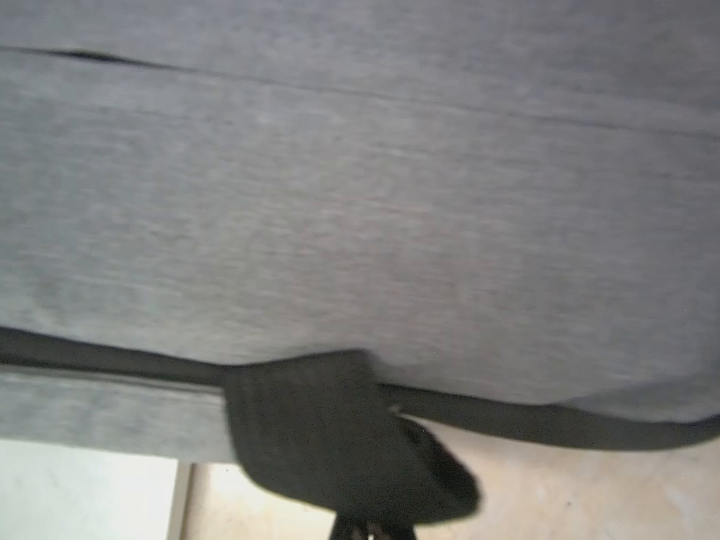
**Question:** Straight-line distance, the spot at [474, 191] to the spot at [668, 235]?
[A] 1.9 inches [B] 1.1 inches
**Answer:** [A]

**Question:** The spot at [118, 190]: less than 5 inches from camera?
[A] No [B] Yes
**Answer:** [B]

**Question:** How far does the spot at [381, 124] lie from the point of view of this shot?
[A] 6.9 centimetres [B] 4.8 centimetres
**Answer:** [A]

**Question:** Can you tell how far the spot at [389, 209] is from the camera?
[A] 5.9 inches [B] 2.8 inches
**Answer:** [B]

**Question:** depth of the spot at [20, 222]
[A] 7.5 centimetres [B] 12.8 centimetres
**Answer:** [A]

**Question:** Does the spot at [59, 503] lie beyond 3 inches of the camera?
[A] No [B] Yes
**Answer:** [B]

